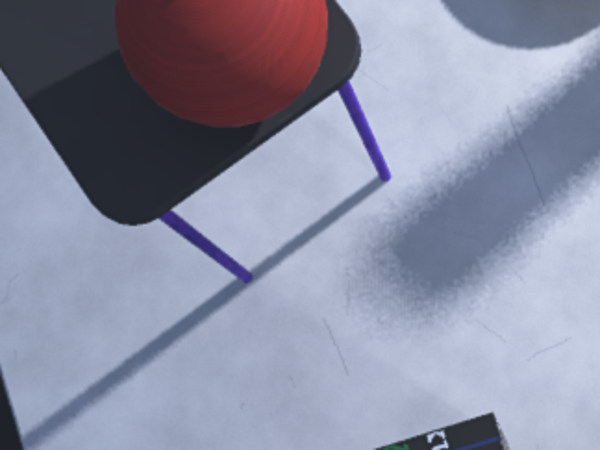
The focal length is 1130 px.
What's farther from the viewpoint: point (2, 49) or point (278, 426)? Tell me briefly.
Answer: Looks like point (278, 426).
How long would a straight line from point (2, 49) to point (278, 426) be? Tell me briefly.
Answer: Looks like 26.0cm.
Range to point (562, 319)? Tell me briefly.
Answer: 60.1cm or so.
point (256, 130) vs point (117, 387), which is further away
Tell me briefly.
Answer: It's point (117, 387).
